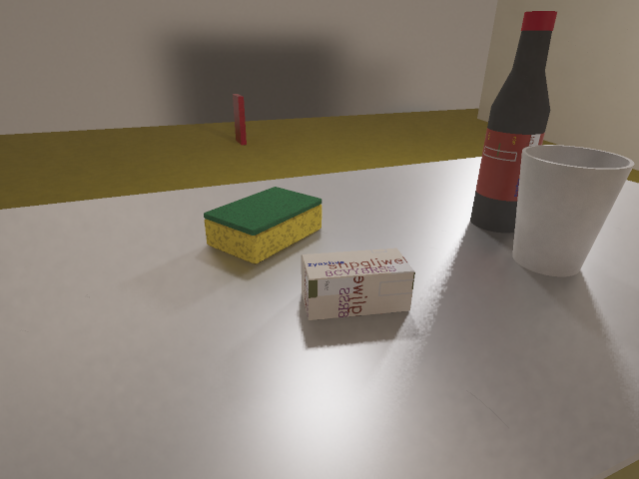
As far as I can tell, the bottle @ (514, 126) is 43.6 centimeters from the camera.
The z-distance from the camera to the box @ (355, 283) is 32.0 centimeters.
The sponge @ (263, 224) has a depth from the camera of 40.6 centimeters.
Seen from the camera, the cup @ (564, 205) lies at a depth of 35.9 centimeters.
